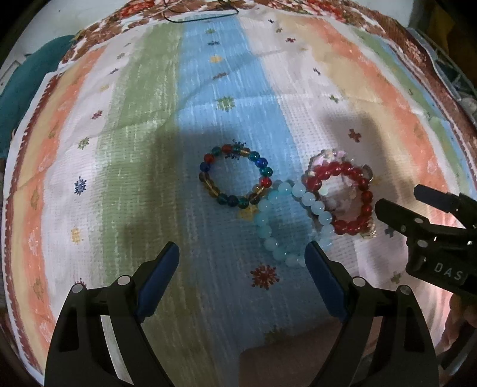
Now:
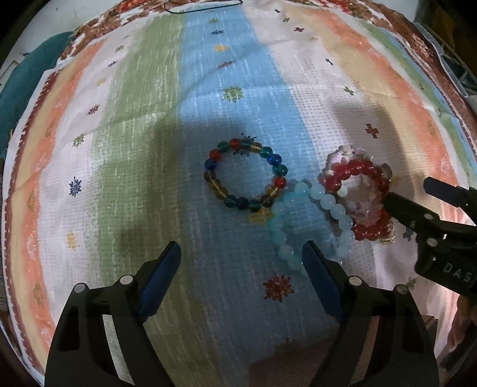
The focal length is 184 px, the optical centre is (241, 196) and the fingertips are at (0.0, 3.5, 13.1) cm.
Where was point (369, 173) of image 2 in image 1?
[349, 173]
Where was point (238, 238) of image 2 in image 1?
[229, 231]
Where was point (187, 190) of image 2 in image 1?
[185, 189]
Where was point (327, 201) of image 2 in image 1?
[307, 199]
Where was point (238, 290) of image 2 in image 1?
[228, 277]
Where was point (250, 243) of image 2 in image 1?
[239, 236]
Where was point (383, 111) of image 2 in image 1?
[367, 116]
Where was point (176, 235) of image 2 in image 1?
[174, 229]
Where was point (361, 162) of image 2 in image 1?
[341, 163]
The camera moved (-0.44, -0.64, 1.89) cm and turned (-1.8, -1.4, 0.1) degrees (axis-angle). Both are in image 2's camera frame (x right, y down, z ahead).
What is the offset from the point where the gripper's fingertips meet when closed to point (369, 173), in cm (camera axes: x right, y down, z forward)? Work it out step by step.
In image 1: (349, 173)
Lens distortion: too large to triangulate
Depth ≈ 13.3 cm
Right of the camera ≈ 11.3 cm
Down from the camera ≈ -2.1 cm
From the fingertips = (right, down, depth) - fingertips = (11.3, -2.1, 13.3) - (0.0, 3.5, 13.1) = (11.3, -5.6, 0.2) cm
Would closing now pinch that exact spot? no
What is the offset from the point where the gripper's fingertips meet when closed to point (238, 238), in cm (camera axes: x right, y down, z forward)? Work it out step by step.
In image 1: (229, 231)
Lens distortion: small
With the camera's turn undone = (229, 231) rotated by (1.8, 1.4, -0.1) degrees = (234, 225)
Shift in y = 225 - 238 = -13 px
Pixels from centre = 225 - 196 = 29 px
Depth = (focal length · move down - pixels from centre · move ahead) / shift = (184 · (-0.64) - 29 · 1.89) / (-13) = (-117.76 - 54.81) / (-13) = -172.57 / (-13) = 13.3 cm
Right of the camera = (x - centre x) · depth / focal length = (238 - 241) · 13.3 / 184 = -0.2 cm
Down from the camera = (y - centre y) · depth / focal length = (238 - 196) · 13.3 / 184 = 3.0 cm
From the fingertips = (right, down, depth) - fingertips = (-0.2, 3.0, 13.3) - (0.0, 3.5, 13.1) = (-0.2, -0.5, 0.2) cm
Would closing now pinch that exact spot? yes
